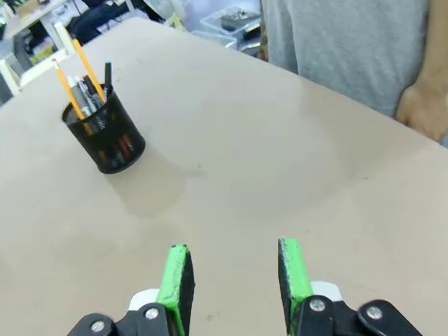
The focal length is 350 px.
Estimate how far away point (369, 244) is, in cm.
29.5
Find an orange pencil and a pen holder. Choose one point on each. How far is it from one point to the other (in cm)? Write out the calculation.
Orange pencil: pixel (97, 87), depth ≈ 43.1 cm
Pen holder: pixel (108, 134), depth ≈ 43.5 cm
Offset in the image plane ≈ 6.7 cm
Depth offset = 43.5 - 43.1 = 0.4 cm
Straight-line distance = sqrt(offset in the image plane^2 + depth offset^2) = sqrt(6.7^2 + 0.4^2) = 6.7 cm
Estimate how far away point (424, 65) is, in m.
0.425
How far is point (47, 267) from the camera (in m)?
0.387
